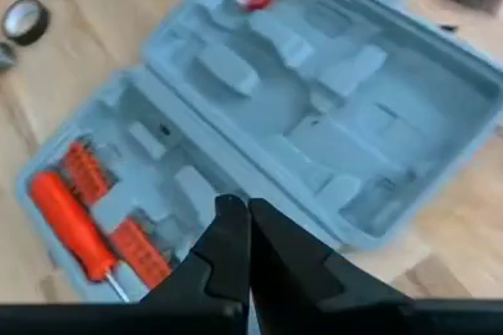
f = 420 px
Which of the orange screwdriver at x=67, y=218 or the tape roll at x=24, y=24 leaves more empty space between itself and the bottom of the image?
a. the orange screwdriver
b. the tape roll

b

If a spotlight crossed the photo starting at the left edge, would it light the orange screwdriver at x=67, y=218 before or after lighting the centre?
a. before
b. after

a

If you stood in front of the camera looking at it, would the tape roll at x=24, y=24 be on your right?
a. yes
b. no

a

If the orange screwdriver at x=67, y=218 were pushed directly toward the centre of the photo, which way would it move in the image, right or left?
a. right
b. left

a

